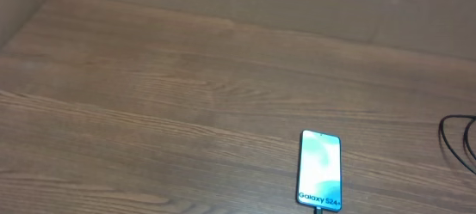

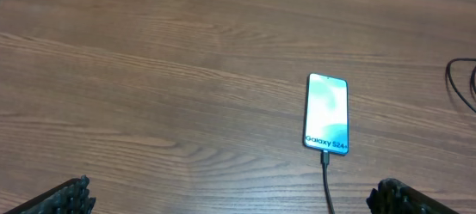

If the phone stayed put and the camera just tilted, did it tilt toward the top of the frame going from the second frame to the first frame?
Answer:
yes
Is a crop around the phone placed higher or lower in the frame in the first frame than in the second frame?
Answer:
lower
